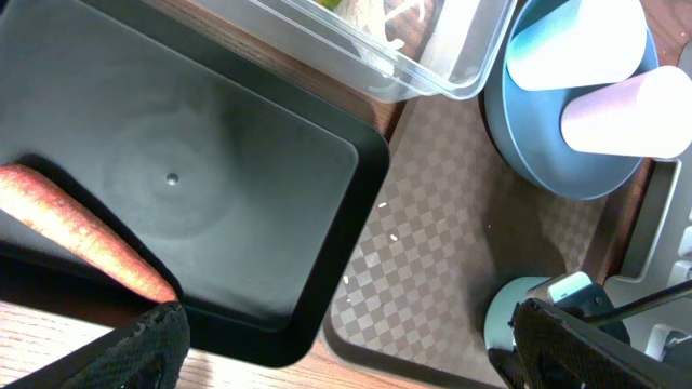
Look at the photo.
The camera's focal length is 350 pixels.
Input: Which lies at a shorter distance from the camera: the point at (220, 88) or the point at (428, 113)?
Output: The point at (220, 88)
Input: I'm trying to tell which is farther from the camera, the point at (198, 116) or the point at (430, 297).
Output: The point at (430, 297)
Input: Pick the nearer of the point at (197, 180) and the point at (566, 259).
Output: The point at (197, 180)
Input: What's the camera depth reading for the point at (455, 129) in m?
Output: 0.327 m
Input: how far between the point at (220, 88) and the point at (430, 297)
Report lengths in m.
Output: 0.256 m
